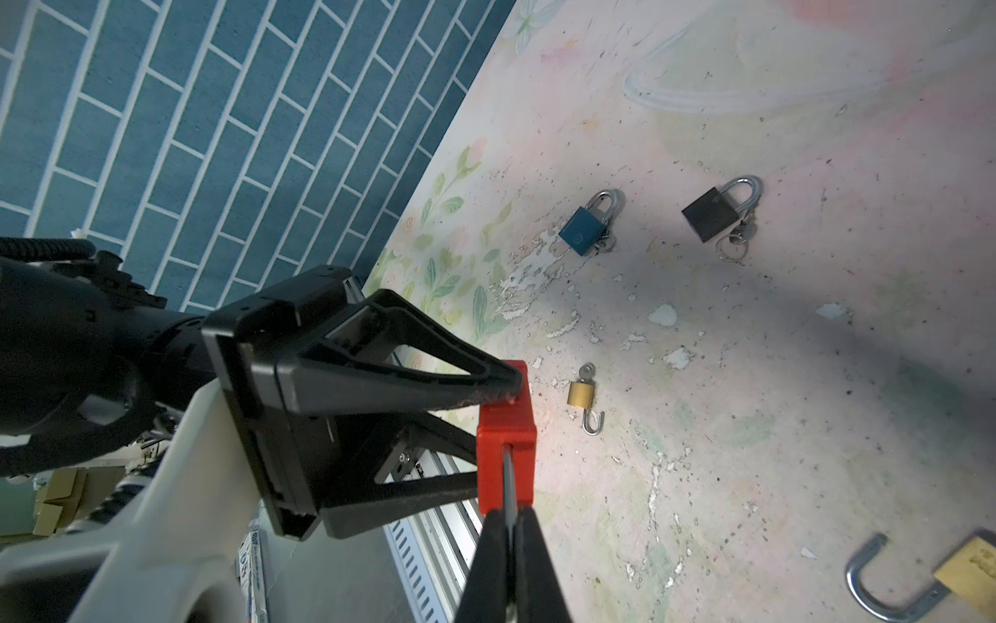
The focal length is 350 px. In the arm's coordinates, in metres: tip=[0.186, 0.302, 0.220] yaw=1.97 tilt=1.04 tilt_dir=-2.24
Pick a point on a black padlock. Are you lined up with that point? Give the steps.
Black padlock: at (710, 215)
Where the gripper would land if it went straight down: (693, 497)
Error right in the picture ~ 0.053 m
Error up in the picture ~ 0.189 m
Picture right, in the arm's axes = (cos(yaw), sin(yaw)) = (cos(1.97), sin(1.97)) = (-0.389, 0.921)
Picture up, in the arm's axes = (-sin(yaw), cos(yaw)) = (-0.921, -0.389)
Move = error right * picture right + error up * picture up = 0.053 * (-0.389, 0.921) + 0.189 * (-0.921, -0.389) = (-0.195, -0.025) m
New position = tip + move = (0.186, 0.302) + (-0.195, -0.025) = (-0.009, 0.277) m
Distance to move = sqrt((-0.195)**2 + (-0.025)**2) = 0.197 m
Lined up (within 0.02 m)? 0.197 >= 0.02, so no
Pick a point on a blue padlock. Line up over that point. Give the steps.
Blue padlock: at (586, 230)
Where the gripper would land if it went straight down: (693, 497)
Error right in the picture ~ -0.049 m
Error up in the picture ~ 0.221 m
Picture right, in the arm's axes = (cos(yaw), sin(yaw)) = (cos(1.97), sin(1.97)) = (-0.389, 0.921)
Picture up, in the arm's axes = (-sin(yaw), cos(yaw)) = (-0.921, -0.389)
Move = error right * picture right + error up * picture up = -0.049 * (-0.389, 0.921) + 0.221 * (-0.921, -0.389) = (-0.184, -0.131) m
New position = tip + move = (0.186, 0.302) + (-0.184, -0.131) = (0.002, 0.171) m
Distance to move = sqrt((-0.184)**2 + (-0.131)**2) = 0.226 m
Lined up to begin with (within 0.02 m)? 0.226 >= 0.02, so no
